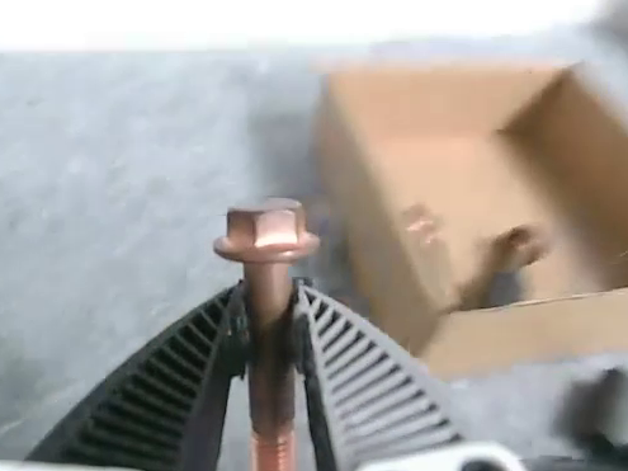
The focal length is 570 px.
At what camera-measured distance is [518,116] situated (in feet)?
1.143

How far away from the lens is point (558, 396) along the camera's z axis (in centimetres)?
24.7

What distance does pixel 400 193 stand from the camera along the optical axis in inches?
12.48

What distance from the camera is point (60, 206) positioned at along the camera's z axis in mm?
265

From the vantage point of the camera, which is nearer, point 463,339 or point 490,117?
point 463,339

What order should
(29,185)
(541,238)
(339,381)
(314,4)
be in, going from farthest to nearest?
(314,4), (541,238), (29,185), (339,381)

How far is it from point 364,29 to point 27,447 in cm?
35.3

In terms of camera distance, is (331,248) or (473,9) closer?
(331,248)

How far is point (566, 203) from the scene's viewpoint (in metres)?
0.339

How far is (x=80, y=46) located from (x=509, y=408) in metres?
0.322

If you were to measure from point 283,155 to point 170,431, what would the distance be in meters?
0.247

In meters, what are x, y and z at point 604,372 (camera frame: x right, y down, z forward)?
(0.126, 0.060, 0.259)

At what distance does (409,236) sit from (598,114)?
0.171 m

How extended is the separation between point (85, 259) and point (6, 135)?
0.098 meters

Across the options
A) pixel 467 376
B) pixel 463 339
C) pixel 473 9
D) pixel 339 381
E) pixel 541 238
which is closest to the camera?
pixel 339 381

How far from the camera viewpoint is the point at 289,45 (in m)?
0.407

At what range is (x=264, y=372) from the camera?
0.116 meters

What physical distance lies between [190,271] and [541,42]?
373 millimetres

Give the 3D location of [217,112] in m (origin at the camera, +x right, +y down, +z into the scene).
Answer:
(-0.058, -0.074, 0.339)

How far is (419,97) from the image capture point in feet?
1.049

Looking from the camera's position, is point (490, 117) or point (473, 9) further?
point (473, 9)

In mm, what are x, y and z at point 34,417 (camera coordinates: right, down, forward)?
(-96, 62, 196)

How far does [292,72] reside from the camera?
0.383 metres
